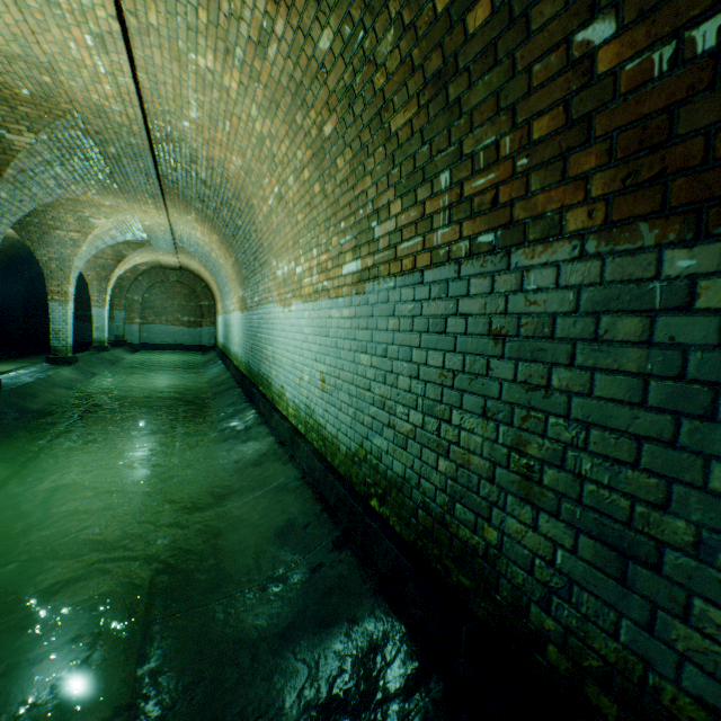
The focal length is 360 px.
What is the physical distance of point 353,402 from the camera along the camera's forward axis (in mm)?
2990

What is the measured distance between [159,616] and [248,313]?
23.2ft

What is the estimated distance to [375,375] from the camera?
103 inches

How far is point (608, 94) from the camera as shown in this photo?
44.1 inches

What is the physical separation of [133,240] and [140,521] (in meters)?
13.3

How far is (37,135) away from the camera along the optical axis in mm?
5395

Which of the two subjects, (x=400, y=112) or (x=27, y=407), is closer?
(x=400, y=112)

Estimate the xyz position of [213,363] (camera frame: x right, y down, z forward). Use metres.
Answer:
(-5.94, 0.11, 14.56)

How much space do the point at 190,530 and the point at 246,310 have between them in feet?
21.5

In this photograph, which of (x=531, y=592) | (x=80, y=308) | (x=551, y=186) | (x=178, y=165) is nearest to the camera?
(x=551, y=186)

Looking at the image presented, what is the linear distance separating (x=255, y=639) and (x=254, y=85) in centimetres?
446

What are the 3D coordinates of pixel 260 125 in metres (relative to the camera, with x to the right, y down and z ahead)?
(-1.07, -2.52, 3.87)

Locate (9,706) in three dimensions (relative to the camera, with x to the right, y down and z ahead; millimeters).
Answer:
(-1777, 1754, 1825)

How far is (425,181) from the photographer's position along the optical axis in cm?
200

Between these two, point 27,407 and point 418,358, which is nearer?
point 418,358

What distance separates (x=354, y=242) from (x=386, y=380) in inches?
47.0

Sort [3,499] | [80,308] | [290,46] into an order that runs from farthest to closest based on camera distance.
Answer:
[80,308] → [3,499] → [290,46]

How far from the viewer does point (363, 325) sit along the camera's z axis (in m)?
2.81

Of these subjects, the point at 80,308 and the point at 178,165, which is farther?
the point at 80,308

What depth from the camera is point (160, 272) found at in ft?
65.4

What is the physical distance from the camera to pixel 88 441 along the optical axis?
5727 mm

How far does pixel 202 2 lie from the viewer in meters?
2.97

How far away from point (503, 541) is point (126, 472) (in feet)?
15.8
